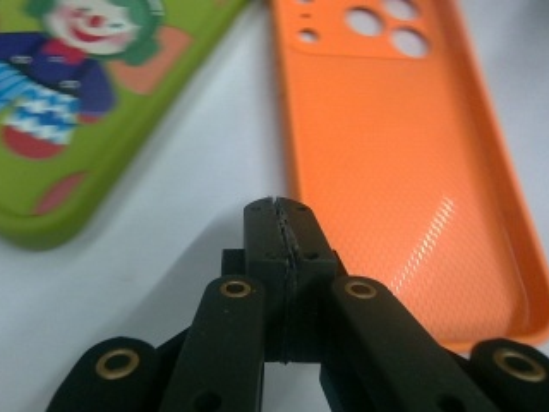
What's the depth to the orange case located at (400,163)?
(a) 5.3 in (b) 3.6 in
a
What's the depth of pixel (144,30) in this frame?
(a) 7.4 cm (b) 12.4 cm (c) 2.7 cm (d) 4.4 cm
b
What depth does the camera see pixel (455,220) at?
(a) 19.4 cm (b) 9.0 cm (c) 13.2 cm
c
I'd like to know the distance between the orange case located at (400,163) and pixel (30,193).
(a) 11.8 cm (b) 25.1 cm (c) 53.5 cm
a
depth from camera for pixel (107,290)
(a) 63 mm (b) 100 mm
b
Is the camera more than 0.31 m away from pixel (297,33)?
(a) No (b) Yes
a
